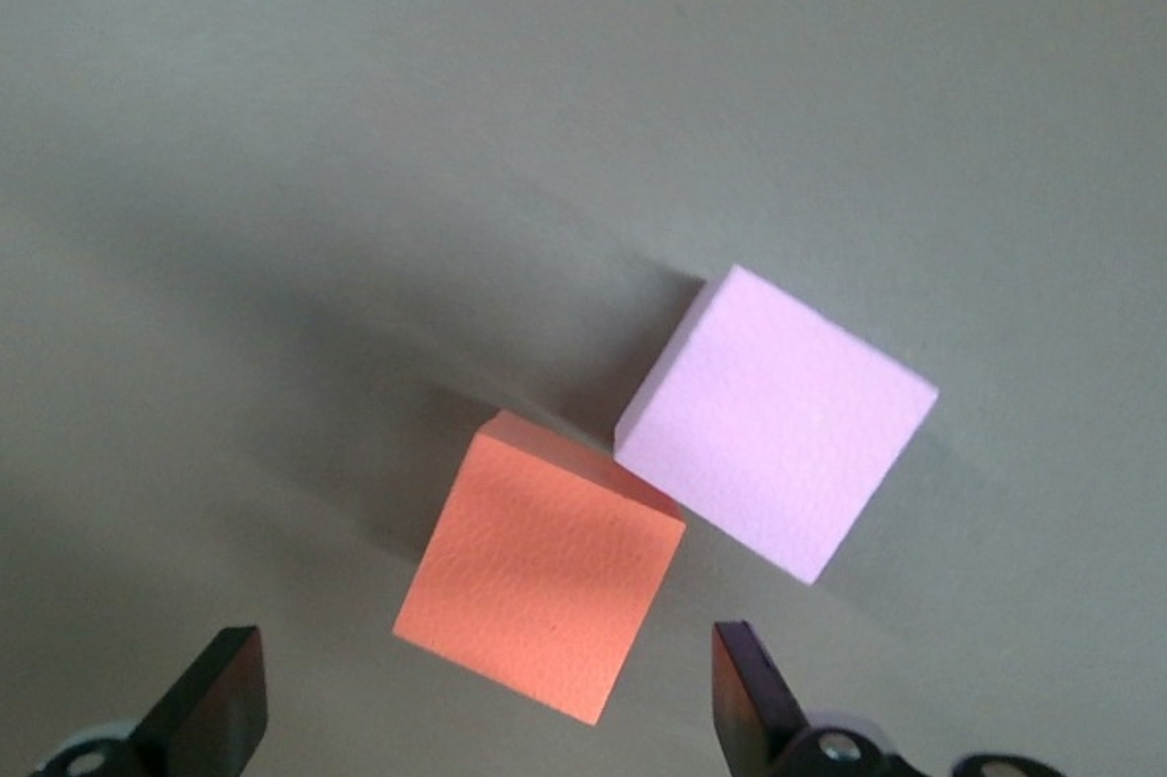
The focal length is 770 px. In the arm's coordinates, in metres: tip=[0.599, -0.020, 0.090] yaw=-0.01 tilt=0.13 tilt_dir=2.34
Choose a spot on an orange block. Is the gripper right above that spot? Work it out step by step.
Orange block: pixel (550, 549)
Where the gripper would land: (511, 579)
Offset right in the image ≈ 0.010 m
Offset up in the image ≈ 0.008 m
Image right, in the arm's axes = (cos(yaw), sin(yaw)) = (cos(-0.01), sin(-0.01)) = (1.000, -0.010)
Image up, in the arm's axes = (-sin(yaw), cos(yaw)) = (0.010, 1.000)
Move = offset right × image right + offset up × image up = 0.010 × (1.000, -0.010) + 0.008 × (0.010, 1.000) = (0.010, 0.008) m
New position = tip + move = (0.599, -0.020) + (0.010, 0.008) = (0.609, -0.012) m
Length of the move = √(0.010² + 0.008²) = 0.013 m
Lined up (within 0.02 m)? 0.013 < 0.02, so yes
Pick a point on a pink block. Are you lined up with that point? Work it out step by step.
Pink block: pixel (769, 421)
Where the gripper would land: (511, 579)
Offset right in the image ≈ 0.067 m
Offset up in the image ≈ 0.042 m
Image right, in the arm's axes = (cos(yaw), sin(yaw)) = (cos(-0.01), sin(-0.01)) = (1.000, -0.010)
Image up, in the arm's axes = (-sin(yaw), cos(yaw)) = (0.010, 1.000)
Move = offset right × image right + offset up × image up = 0.067 × (1.000, -0.010) + 0.042 × (0.010, 1.000) = (0.067, 0.041) m
New position = tip + move = (0.599, -0.020) + (0.067, 0.041) = (0.666, 0.021) m
Length of the move = √(0.067² + 0.041²) = 0.079 m
Lined up (within 0.02 m)? 0.079 ≥ 0.02, so no
